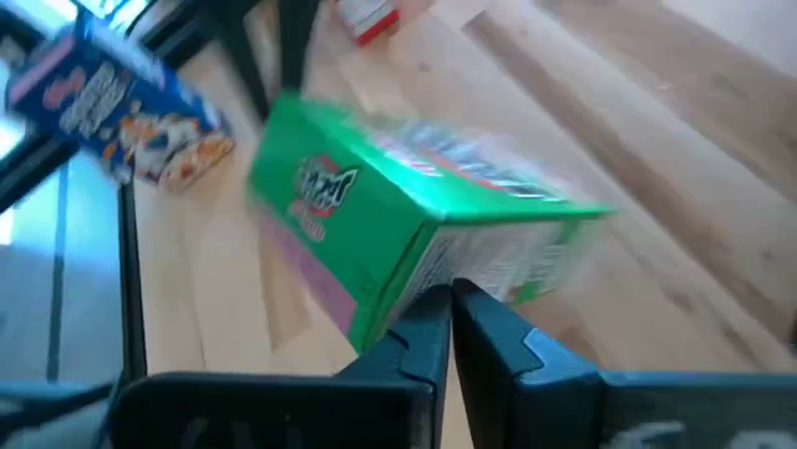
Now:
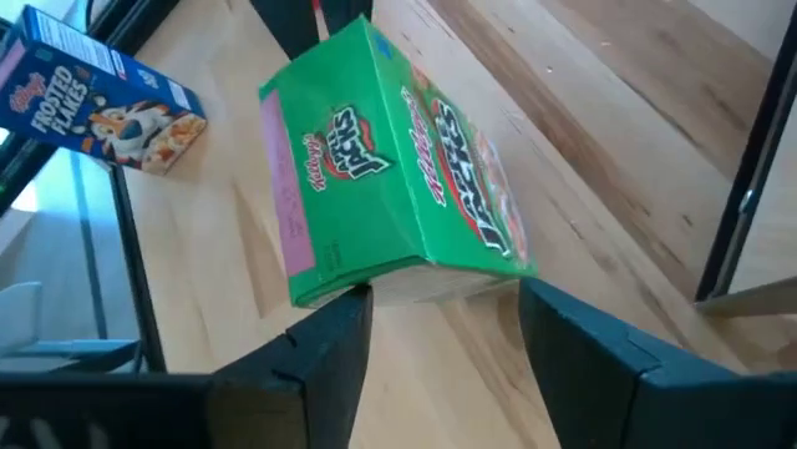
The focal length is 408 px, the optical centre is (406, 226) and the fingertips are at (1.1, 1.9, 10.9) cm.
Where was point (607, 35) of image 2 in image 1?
[664, 80]
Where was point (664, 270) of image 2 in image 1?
[748, 307]
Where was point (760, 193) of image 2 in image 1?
out of view
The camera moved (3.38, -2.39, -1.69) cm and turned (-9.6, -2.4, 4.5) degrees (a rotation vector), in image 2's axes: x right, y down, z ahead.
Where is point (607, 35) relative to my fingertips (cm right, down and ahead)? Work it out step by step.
Match in image 1: (664, 80)
Lens distortion: small
With the camera's turn undone = (664, 80) rotated by (9.6, 2.4, -4.5) degrees = (696, -32)
Parallax in x = 696 - 607 = 89 px
Pixels from centre = 696 - 406 = 290 px
Depth = (focal length * move right - pixels from centre * move ahead) / parallax = (408 * 3.38 - 290 * (-1.69)) / 89 = (1379.04 - (-490.1)) / 89 = 1869.14 / 89 = 21.0 cm
Right of the camera = (x - centre x) * depth / focal length = (607 - 406) * 21.0 / 408 = 10.3 cm
Down from the camera = (y - centre y) * depth / focal length = (35 - 226) * 21.0 / 408 = -9.8 cm
Offset = (right, down, depth) - fingertips = (10.3, -9.8, 21.0) - (1.1, 1.9, 10.9) = (9.2, -11.7, 10.1) cm
Between the fingers? no
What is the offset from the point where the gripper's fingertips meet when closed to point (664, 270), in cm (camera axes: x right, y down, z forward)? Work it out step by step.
Match in image 1: (748, 307)
Lens distortion: small
With the camera's turn undone = (748, 307) rotated by (9.6, 2.4, -4.5) degrees = (776, 211)
Parallax in x = 776 - 664 = 112 px
Pixels from centre = 776 - 406 = 370 px
Depth = (focal length * move right - pixels from centre * move ahead) / parallax = (408 * 3.38 - 370 * (-1.69)) / 112 = (1379.04 - (-625.3)) / 112 = 2004.34 / 112 = 17.9 cm
Right of the camera = (x - centre x) * depth / focal length = (664 - 406) * 17.9 / 408 = 11.3 cm
Down from the camera = (y - centre y) * depth / focal length = (270 - 226) * 17.9 / 408 = 1.9 cm
Offset = (right, down, depth) - fingertips = (11.3, 1.9, 17.9) - (1.1, 1.9, 10.9) = (10.2, 0.0, 7.0) cm
Between the fingers? no
